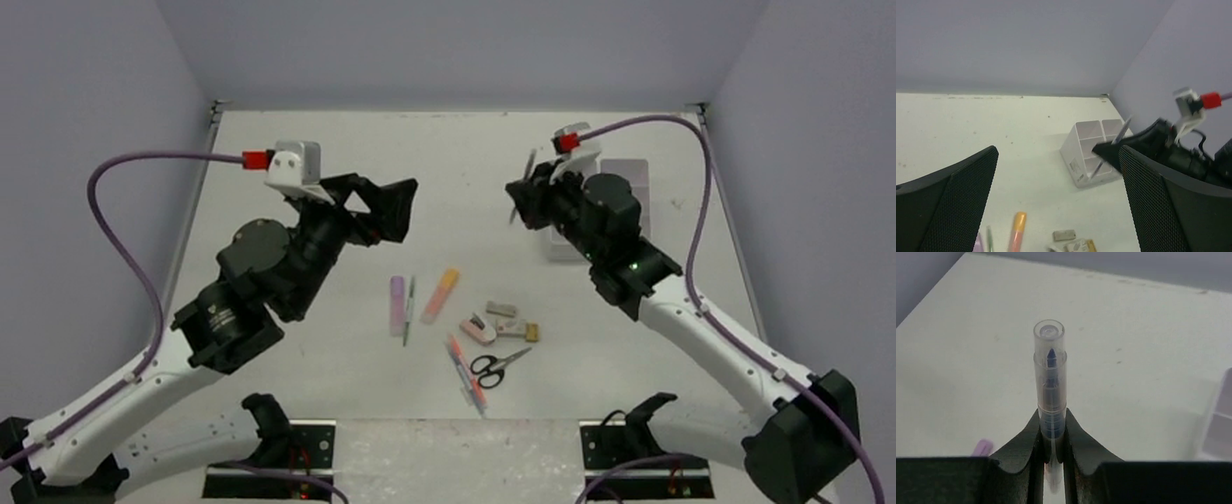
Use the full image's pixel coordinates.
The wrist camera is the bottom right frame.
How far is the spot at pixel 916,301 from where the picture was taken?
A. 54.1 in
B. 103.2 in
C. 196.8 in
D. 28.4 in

D

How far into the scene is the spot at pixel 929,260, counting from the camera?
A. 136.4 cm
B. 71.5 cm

B

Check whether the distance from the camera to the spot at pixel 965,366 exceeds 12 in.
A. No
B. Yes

B

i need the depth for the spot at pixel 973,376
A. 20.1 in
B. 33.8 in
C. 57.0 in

A

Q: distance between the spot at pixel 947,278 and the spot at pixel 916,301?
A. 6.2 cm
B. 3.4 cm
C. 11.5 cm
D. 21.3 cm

C

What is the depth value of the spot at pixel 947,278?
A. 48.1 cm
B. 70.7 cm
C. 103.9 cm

B

